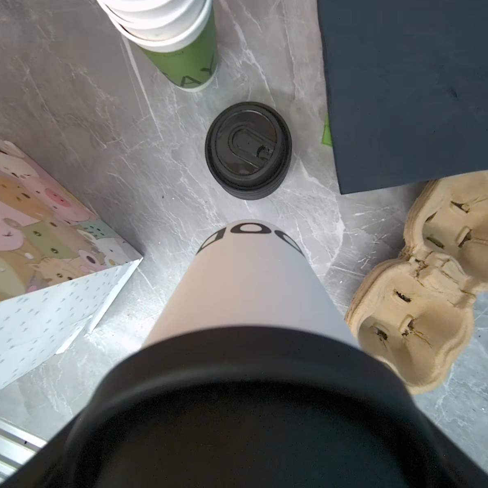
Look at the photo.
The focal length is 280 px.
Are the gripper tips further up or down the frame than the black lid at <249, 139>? down
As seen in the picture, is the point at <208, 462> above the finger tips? no
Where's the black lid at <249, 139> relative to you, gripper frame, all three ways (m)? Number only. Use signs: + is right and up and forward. (0.003, 0.044, 0.215)
